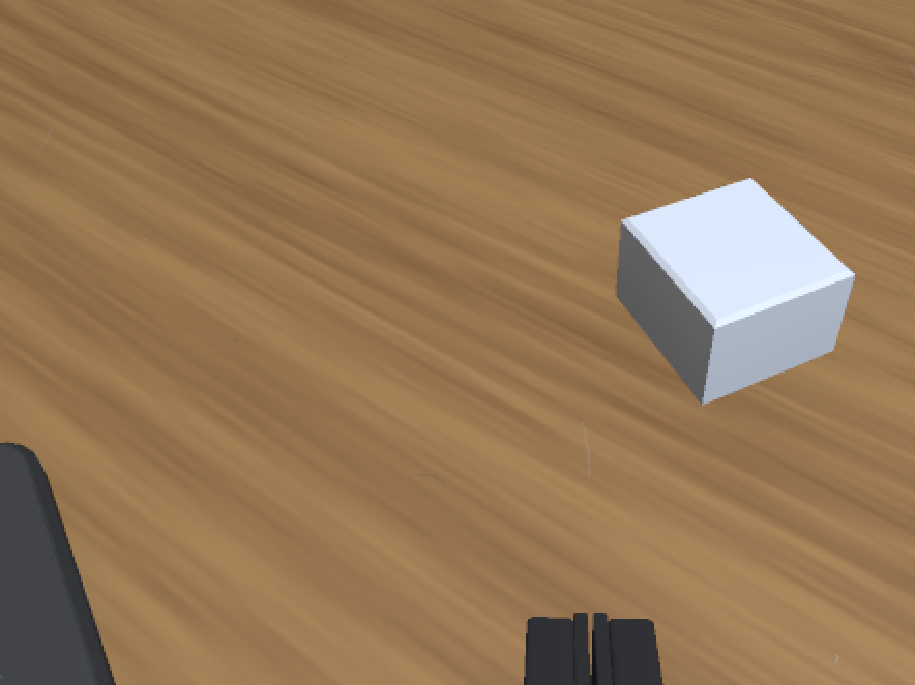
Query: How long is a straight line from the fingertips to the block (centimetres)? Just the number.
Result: 8.6
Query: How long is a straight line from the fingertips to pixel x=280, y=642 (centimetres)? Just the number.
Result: 6.4
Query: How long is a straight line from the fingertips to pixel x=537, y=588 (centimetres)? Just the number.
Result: 4.5
